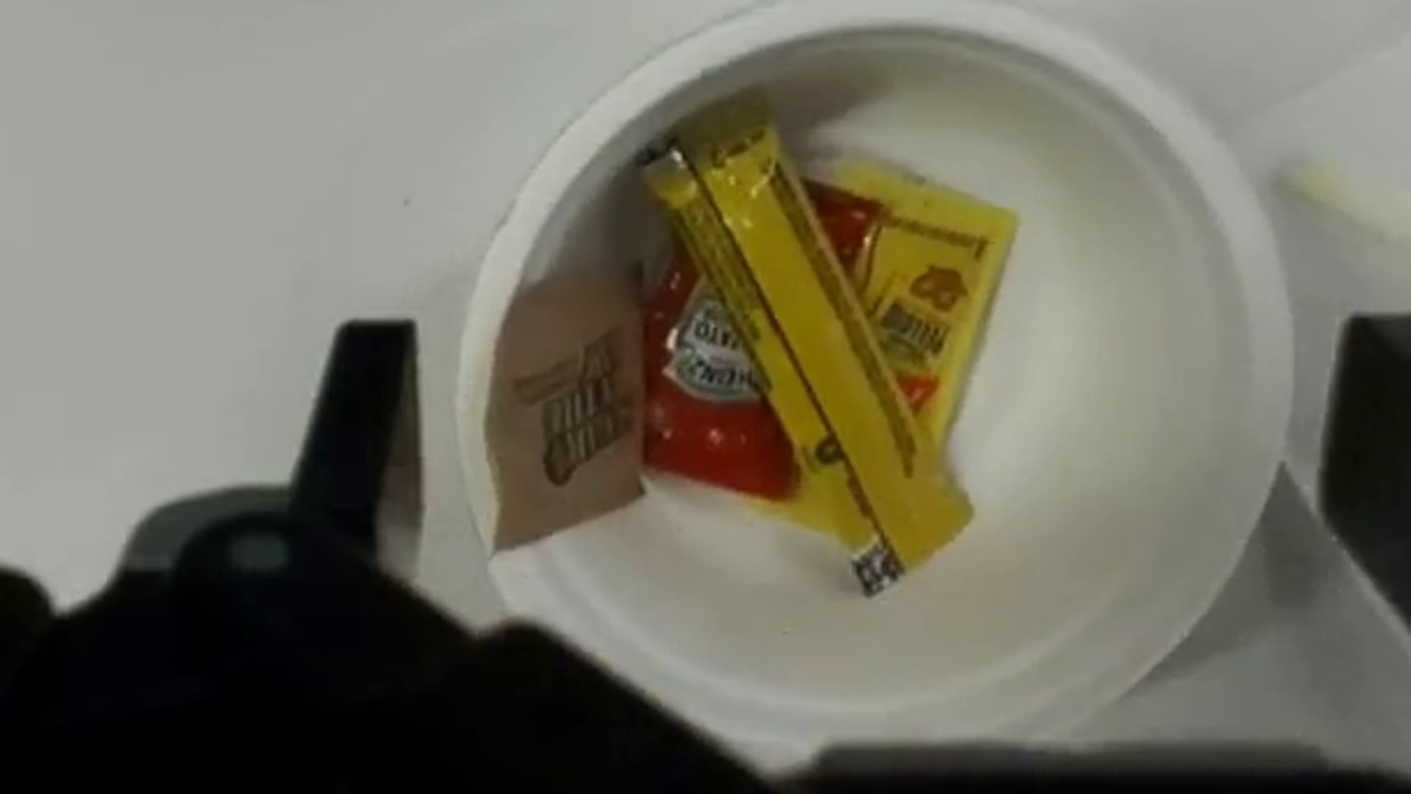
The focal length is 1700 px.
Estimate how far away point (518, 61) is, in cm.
35.4
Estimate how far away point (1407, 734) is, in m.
0.390
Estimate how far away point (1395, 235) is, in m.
0.357
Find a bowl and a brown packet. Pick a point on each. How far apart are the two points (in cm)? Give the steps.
Bowl: at (1115, 444), depth ≈ 34.7 cm
Brown packet: at (567, 367), depth ≈ 31.8 cm
Offset across the image ≈ 11.3 cm
Depth offset = 34.7 − 31.8 = 2.9 cm
Distance = √(offset across the image² + depth offset²) = √(11.3² + 2.9²) = 11.7 cm
